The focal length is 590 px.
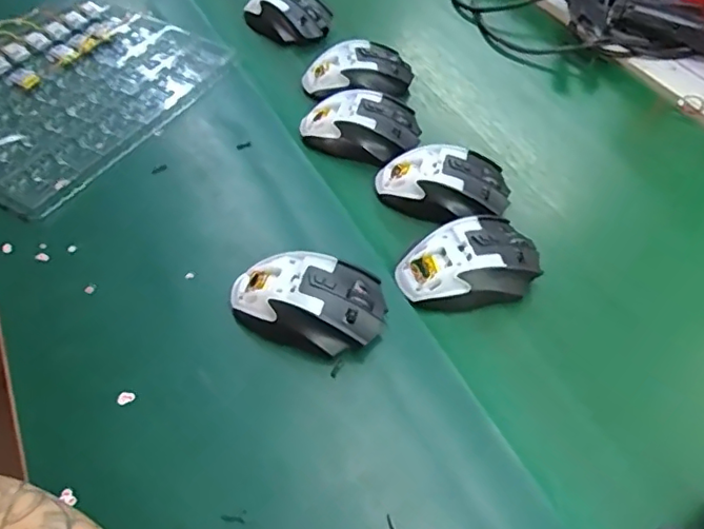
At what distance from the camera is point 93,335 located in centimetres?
43.3

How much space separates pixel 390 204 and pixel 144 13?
16.52 inches

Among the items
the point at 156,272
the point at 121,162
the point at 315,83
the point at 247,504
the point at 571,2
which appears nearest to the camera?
the point at 247,504

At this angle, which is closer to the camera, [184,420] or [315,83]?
[184,420]

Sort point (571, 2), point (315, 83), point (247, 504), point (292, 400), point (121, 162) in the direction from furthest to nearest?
point (571, 2)
point (315, 83)
point (121, 162)
point (292, 400)
point (247, 504)

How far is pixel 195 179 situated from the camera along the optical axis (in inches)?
21.35

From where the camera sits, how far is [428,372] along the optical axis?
1.430 feet

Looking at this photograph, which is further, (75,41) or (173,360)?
(75,41)

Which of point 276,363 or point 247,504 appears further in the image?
point 276,363

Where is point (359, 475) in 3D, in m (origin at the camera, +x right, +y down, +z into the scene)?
(0.005, 0.142, 0.391)

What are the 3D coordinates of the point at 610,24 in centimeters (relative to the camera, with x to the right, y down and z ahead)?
(29.3, -27.2, 70.5)

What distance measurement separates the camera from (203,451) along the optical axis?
1.257 ft

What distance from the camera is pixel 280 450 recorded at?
1.288 ft

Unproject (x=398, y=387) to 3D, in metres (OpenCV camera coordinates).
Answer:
(0.033, 0.090, 0.429)

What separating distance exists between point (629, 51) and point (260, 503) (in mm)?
651

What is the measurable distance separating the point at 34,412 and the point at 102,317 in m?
0.090

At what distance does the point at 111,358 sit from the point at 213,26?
0.493m

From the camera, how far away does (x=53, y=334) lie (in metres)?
0.430

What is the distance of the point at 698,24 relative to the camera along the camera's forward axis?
2.328 feet

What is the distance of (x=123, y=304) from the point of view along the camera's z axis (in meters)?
0.457

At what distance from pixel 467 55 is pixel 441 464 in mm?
509

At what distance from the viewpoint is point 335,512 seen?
0.374 metres

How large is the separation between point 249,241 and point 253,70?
0.262 m
